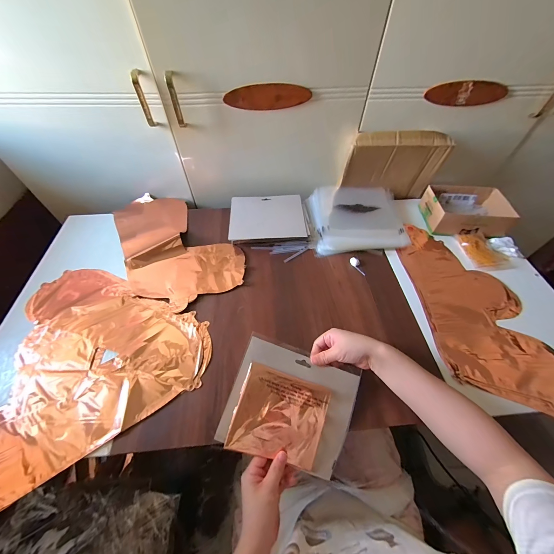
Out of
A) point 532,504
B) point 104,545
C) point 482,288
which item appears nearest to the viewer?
point 532,504

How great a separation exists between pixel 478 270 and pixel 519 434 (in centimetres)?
40.4

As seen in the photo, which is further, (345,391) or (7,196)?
(7,196)

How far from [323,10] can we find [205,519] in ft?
5.638

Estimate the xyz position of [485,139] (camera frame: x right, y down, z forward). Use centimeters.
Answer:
(61.6, -40.6, 72.3)

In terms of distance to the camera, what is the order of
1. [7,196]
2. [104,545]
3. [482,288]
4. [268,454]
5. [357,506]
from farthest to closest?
[7,196] > [104,545] > [482,288] > [357,506] > [268,454]

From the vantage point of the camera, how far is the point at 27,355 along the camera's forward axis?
466 millimetres

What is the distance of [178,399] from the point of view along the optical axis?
424 mm

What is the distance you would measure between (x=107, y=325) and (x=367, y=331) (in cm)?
53.6

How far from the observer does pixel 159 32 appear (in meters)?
0.716

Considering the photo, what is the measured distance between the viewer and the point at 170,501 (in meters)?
0.693

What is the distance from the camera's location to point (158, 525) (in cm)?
65.5

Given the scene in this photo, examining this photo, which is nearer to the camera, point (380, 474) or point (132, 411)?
point (132, 411)

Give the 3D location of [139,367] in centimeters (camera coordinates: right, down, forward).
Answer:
(-25.5, 16.8, 45.4)

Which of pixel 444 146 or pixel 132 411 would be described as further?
pixel 444 146

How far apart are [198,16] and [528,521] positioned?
122.5 centimetres

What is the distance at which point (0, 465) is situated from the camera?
14.78 inches

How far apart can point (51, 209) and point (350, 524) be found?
3.571 feet

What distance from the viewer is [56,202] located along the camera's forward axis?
761 millimetres

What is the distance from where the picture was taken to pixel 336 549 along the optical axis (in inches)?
11.91

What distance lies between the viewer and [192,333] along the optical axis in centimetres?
48.6

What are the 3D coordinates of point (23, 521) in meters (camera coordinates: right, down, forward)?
(-0.638, 0.617, 0.618)

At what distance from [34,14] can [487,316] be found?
4.178 ft
